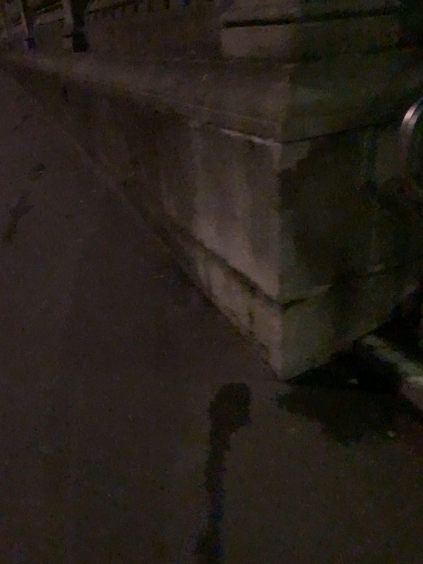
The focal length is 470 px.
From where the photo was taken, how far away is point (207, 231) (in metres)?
2.01

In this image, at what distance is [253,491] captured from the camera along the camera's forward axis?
140 cm

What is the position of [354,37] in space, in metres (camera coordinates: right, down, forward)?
(0.44, -0.73, 1.42)

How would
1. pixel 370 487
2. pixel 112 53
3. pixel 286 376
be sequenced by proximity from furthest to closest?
1. pixel 112 53
2. pixel 286 376
3. pixel 370 487

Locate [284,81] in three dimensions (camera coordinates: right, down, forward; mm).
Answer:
(223, -589, 1416)

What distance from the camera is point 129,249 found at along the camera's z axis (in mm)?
2709

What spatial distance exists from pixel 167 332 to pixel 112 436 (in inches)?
22.3

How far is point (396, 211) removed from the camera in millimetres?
1668

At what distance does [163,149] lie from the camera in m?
2.27

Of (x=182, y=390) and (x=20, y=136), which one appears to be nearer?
(x=182, y=390)

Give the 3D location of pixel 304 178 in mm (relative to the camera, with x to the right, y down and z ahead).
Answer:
(294, -306, 1468)

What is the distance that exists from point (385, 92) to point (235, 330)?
3.51 ft

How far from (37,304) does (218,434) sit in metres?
1.22

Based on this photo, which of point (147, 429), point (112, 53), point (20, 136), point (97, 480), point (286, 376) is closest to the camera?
point (97, 480)

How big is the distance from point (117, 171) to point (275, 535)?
2.51 m

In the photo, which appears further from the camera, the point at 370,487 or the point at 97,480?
the point at 97,480

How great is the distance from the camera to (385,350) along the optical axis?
5.95ft

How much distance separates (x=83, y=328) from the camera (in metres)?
2.13

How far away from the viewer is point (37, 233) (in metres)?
2.98

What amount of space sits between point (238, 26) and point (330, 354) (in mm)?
1240

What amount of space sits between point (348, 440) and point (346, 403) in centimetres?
16

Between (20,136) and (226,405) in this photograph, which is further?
(20,136)

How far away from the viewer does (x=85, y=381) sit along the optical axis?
1.85m
